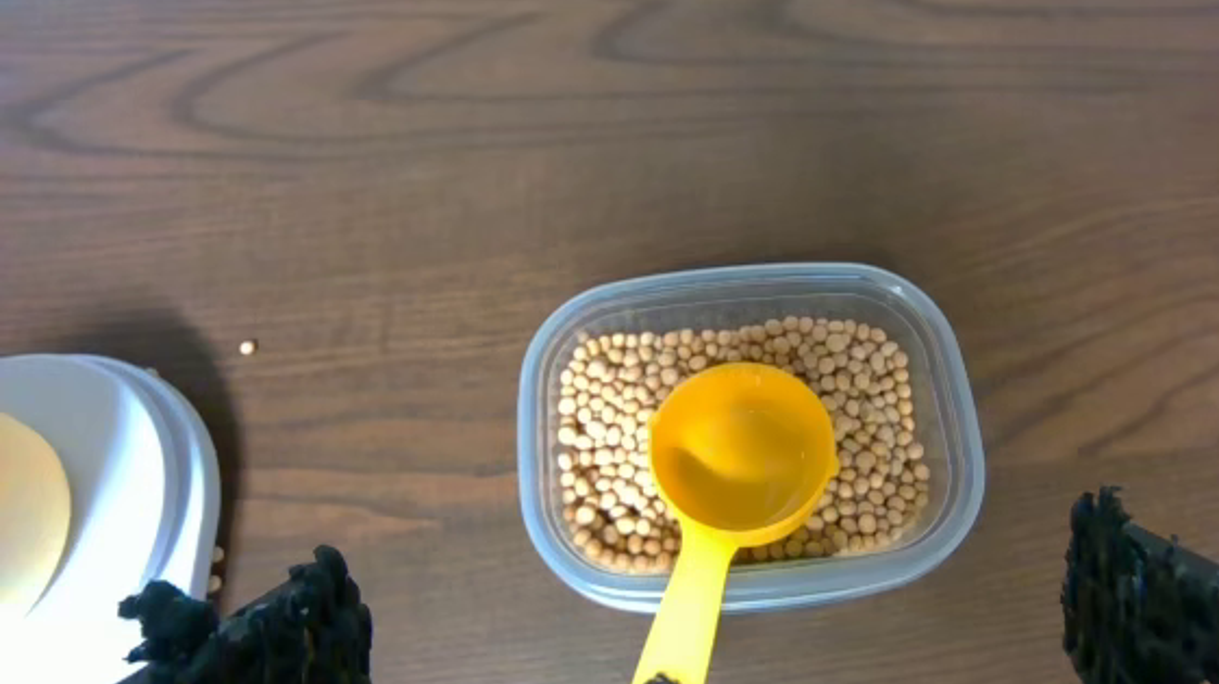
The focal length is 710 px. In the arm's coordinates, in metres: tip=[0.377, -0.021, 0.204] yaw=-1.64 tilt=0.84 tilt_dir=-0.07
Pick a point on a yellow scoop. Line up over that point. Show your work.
Yellow scoop: pixel (746, 470)
Where the gripper would land: (692, 632)
Gap right in the picture ≈ 0.019 m
Gap up in the picture ≈ 0.054 m
Picture right, in the arm's axes = (cos(yaw), sin(yaw)) = (cos(-1.64), sin(-1.64)) = (-0.069, -0.998)
Picture up, in the arm's axes = (-sin(yaw), cos(yaw)) = (0.998, -0.069)
Move = gap right · picture right + gap up · picture up = 0.019 · (-0.069, -0.998) + 0.054 · (0.998, -0.069) = (0.053, -0.023) m
New position = tip + move = (0.377, -0.021) + (0.053, -0.023) = (0.430, -0.044) m
Distance to move = √(0.053² + (-0.023)²) = 0.058 m
Already lined up (within 0.02 m)? 0.058 ≥ 0.02, so no
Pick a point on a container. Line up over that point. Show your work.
Container: pixel (718, 298)
Where the gripper would land: (692, 632)
Gap right in the picture ≈ 0.010 m
Gap up in the picture ≈ 0.120 m
Picture right, in the arm's axes = (cos(yaw), sin(yaw)) = (cos(-1.64), sin(-1.64)) = (-0.069, -0.998)
Picture up, in the arm's axes = (-sin(yaw), cos(yaw)) = (0.998, -0.069)
Move = gap right · picture right + gap up · picture up = 0.010 · (-0.069, -0.998) + 0.120 · (0.998, -0.069) = (0.119, -0.018) m
New position = tip + move = (0.377, -0.021) + (0.119, -0.018) = (0.496, -0.039) m
Distance to move = √(0.119² + (-0.018)²) = 0.120 m
Already lined up (within 0.02 m)? 0.120 ≥ 0.02, so no
